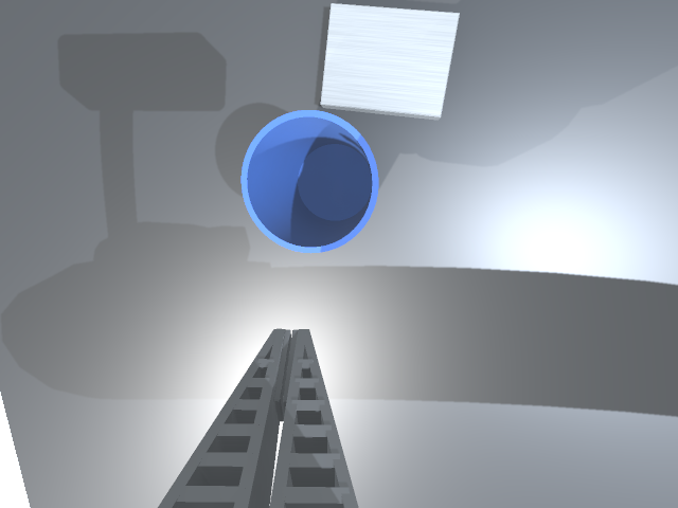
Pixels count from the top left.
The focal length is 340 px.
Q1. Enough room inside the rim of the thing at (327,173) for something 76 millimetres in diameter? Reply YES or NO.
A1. NO

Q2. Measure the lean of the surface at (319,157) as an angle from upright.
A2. 90 deg

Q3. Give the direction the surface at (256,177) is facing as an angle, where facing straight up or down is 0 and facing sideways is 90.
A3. 89 deg

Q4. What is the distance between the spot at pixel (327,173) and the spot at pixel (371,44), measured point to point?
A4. 67 millimetres

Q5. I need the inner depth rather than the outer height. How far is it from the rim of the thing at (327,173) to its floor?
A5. 69 millimetres

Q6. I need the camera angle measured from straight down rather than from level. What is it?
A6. 14 deg

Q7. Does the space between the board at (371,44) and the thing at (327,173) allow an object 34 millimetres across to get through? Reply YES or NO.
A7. NO

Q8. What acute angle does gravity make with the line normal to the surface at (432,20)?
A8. 0 deg

